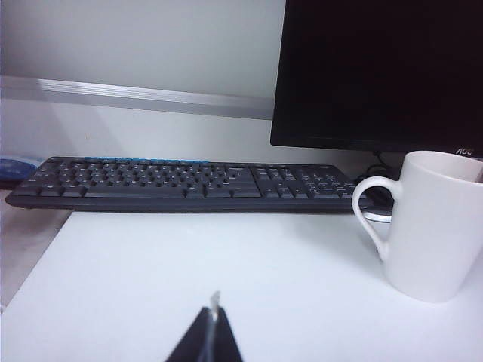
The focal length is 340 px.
[request] Fingertips to the black keyboard near x=182, y=182: how far? (Unit: mm) A rough figure will do. Just the number.
[reply] 366
[request] From the jaws, how far left or right is the cup near x=439, y=227? (Unit: mm) A rough figure will do.
[reply] 167 to the right
[request] How far to go forward till I'm level with the cup near x=439, y=227? (Unit: mm) A rough figure will do. Just the number.
[reply] 169
